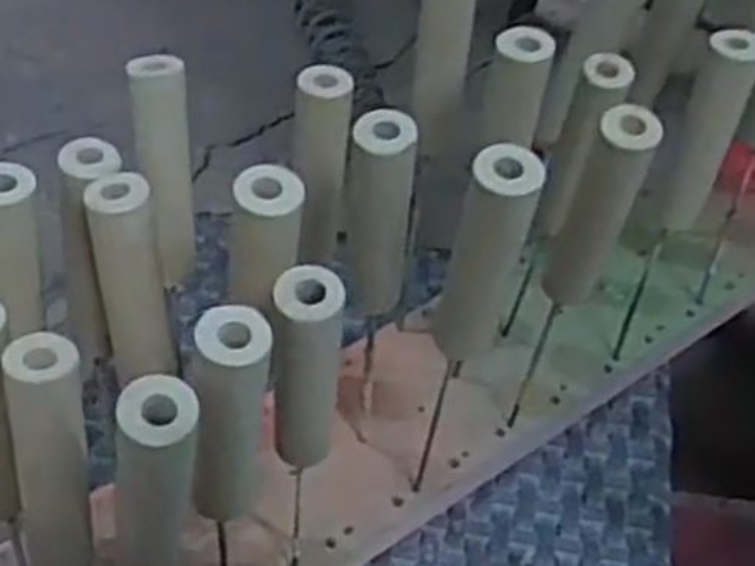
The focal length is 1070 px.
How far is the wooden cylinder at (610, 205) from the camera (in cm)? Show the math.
Opposite edges: (639, 105), (560, 307)
Physical span ≈ 7.3 cm
Span in the image = √((639 - 560)² + (307 - 105)²) = 217 px
Depth = focal length · physical span / span in the image = 1070 · 7.3 / 217 = 36.0 cm
